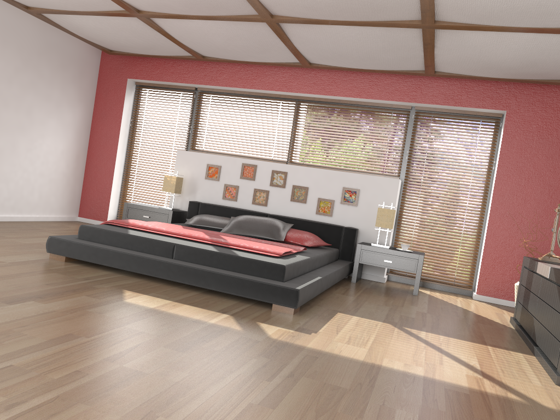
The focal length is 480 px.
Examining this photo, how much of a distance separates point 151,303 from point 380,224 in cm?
295

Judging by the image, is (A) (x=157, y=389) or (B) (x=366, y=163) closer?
(A) (x=157, y=389)

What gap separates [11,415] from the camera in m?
1.51

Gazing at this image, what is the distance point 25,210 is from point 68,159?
93 centimetres

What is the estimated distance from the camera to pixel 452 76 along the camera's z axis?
5225 millimetres

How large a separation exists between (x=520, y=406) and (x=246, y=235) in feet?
10.9

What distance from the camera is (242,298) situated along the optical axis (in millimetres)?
3650

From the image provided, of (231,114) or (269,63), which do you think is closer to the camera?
(269,63)

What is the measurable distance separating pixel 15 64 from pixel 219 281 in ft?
13.2

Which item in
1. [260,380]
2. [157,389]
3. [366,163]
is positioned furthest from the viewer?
[366,163]

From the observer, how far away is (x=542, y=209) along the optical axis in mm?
5175

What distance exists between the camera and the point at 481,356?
3055mm

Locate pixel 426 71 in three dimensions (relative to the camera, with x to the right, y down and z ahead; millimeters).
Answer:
(1578, -1484, 5213)

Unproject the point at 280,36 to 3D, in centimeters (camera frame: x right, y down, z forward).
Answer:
(1, -171, 481)

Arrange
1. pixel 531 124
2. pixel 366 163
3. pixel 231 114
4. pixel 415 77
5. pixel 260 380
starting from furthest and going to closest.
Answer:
pixel 231 114, pixel 366 163, pixel 415 77, pixel 531 124, pixel 260 380

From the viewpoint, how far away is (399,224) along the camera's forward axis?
19.2 feet

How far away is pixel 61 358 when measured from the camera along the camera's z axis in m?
2.01

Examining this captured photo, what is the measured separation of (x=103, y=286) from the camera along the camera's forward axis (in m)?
3.36

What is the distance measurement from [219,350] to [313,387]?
21.0 inches

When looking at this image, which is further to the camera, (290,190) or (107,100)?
(107,100)

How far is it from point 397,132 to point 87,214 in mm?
4424

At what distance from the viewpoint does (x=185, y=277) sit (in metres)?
3.60

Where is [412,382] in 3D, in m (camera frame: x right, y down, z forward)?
(0.65, 0.85, 2.38)
